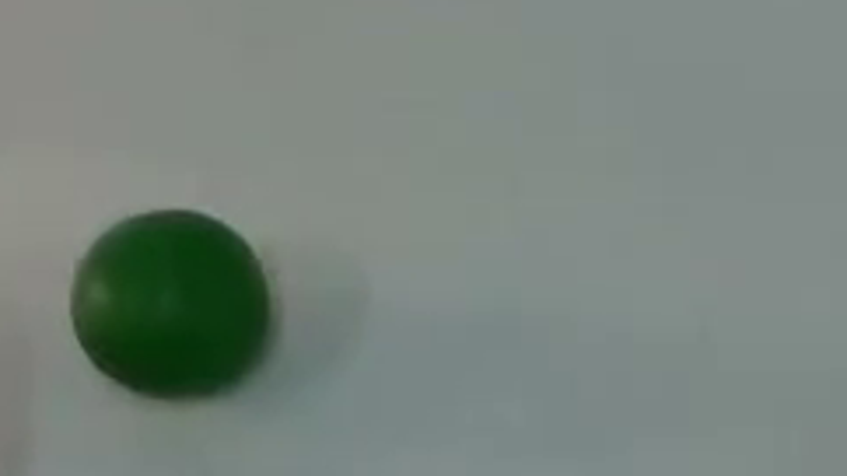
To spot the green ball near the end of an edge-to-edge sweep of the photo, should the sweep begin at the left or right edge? Right
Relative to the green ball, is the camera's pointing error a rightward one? Yes
